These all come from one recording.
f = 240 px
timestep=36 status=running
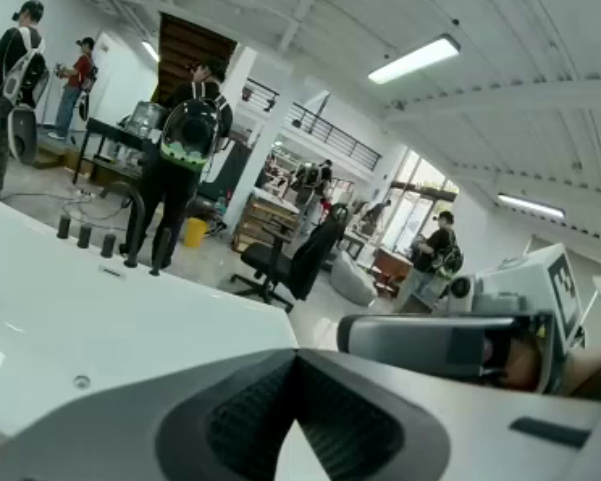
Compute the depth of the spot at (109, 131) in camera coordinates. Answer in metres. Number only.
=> 2.10
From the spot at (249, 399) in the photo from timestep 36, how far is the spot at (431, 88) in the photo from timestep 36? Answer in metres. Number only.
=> 2.95
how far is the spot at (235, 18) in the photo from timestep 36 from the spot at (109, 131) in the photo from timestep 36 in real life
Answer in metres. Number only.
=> 1.91
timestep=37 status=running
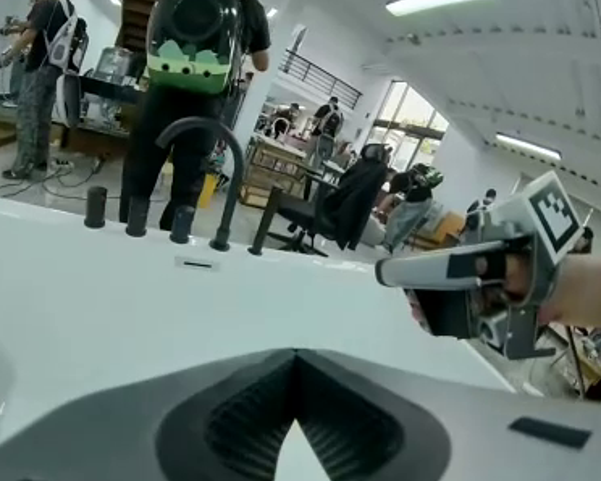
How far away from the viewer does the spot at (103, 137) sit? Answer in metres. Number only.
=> 1.82
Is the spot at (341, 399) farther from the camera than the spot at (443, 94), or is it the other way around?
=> spot at (443, 94)
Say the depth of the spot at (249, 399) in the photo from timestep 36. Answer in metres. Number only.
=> 0.08
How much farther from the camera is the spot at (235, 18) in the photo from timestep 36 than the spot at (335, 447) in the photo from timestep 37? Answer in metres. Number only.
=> 2.09
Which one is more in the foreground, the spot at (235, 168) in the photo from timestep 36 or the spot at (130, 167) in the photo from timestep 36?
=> spot at (130, 167) in the photo from timestep 36
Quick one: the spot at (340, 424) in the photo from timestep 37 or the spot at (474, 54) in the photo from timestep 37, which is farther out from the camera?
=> spot at (474, 54) in the photo from timestep 37
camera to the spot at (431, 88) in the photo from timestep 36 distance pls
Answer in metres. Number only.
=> 2.10
